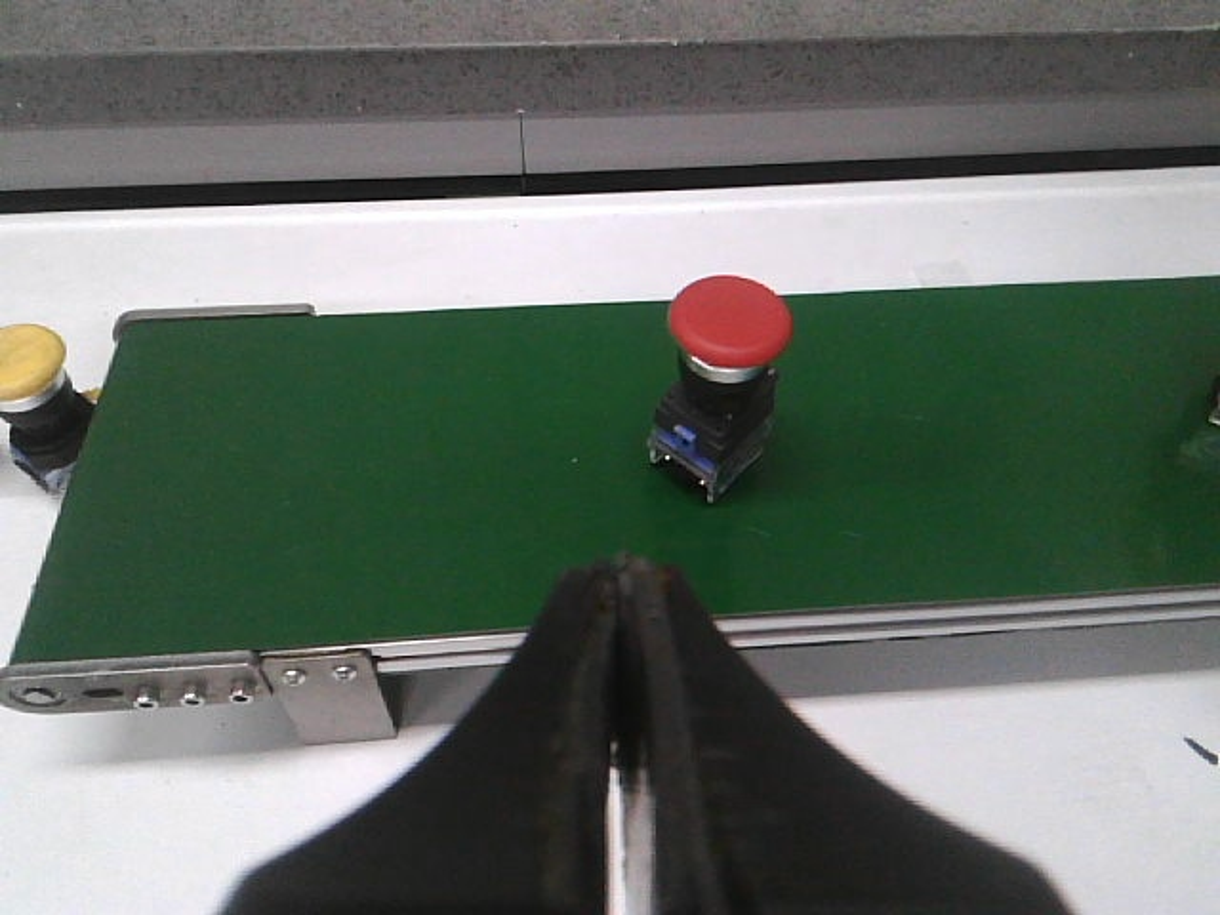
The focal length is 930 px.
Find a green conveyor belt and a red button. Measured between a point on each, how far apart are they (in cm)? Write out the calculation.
Green conveyor belt: at (353, 477), depth ≈ 33.3 cm
Red button: at (731, 323), depth ≈ 28.2 cm
Offset in the image plane ≈ 13.7 cm
Depth offset = 33.3 - 28.2 = 5.1 cm
Straight-line distance = √(offset in the image plane² + depth offset²) = √(13.7² + 5.1²) = 14.6 cm
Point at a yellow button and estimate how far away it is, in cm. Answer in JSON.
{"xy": [31, 347], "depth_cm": 36.1}
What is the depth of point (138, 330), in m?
0.376
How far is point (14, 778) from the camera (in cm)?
32.8
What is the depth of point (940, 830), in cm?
6.2
